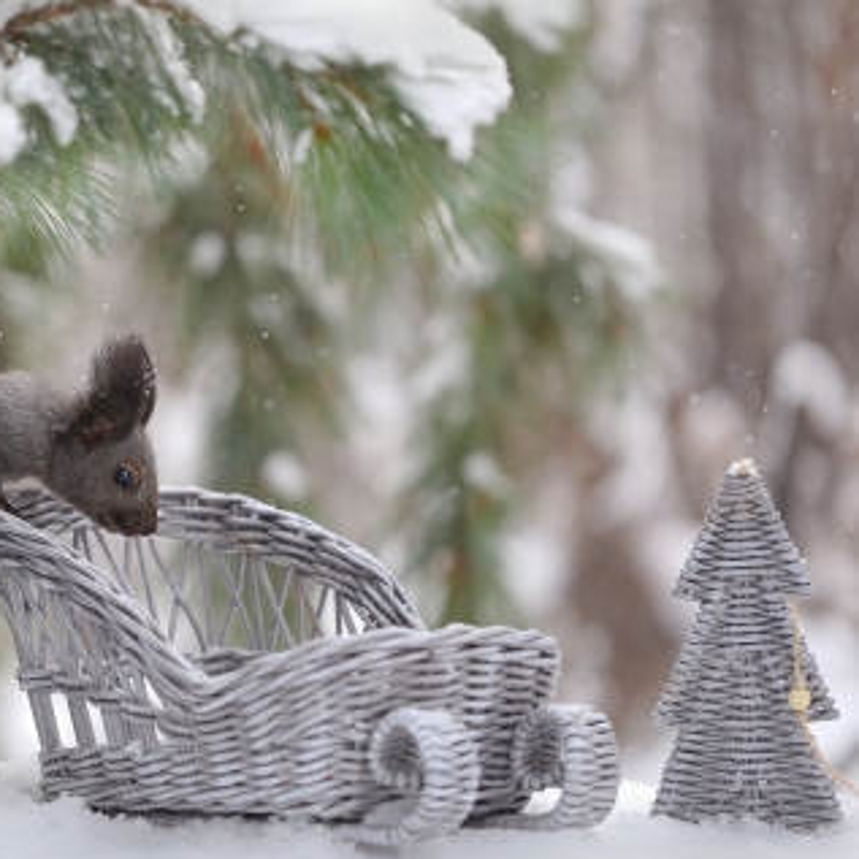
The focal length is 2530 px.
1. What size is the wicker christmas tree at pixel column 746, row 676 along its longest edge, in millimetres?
168mm.
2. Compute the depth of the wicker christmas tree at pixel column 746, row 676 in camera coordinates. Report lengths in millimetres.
1197mm.
